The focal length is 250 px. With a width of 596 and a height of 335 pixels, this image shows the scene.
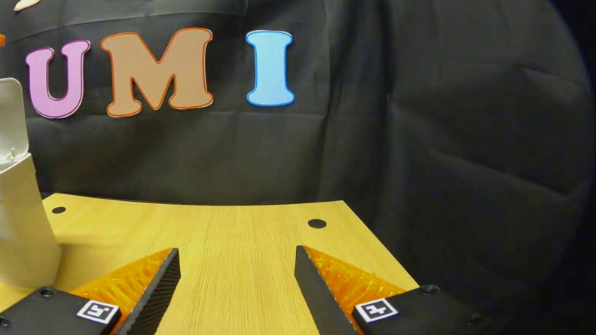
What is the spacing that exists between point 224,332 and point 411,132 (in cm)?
89.7

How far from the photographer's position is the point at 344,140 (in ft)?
3.04

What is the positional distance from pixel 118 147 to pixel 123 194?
206 mm

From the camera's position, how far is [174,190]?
79.2cm

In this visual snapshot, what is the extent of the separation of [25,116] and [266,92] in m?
0.94

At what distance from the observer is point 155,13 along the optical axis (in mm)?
579

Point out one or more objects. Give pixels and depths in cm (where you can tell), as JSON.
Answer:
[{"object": "garbage bin", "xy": [0, 222]}, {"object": "wooden worktop", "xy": [238, 245], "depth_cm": 56.2}]

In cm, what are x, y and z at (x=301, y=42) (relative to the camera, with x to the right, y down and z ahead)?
(3.8, -49.2, 77.8)

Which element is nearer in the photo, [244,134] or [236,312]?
[236,312]

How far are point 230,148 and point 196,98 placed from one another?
0.727 ft

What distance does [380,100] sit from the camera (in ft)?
3.04

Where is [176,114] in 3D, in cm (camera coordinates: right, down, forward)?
(-38.2, -19.7, 71.4)

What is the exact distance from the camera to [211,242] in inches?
21.94

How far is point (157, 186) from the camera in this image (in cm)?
76.6

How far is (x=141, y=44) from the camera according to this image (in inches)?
23.47

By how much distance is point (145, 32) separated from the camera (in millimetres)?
590

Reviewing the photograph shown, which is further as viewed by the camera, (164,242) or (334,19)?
(334,19)

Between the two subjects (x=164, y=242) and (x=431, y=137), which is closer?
(x=164, y=242)
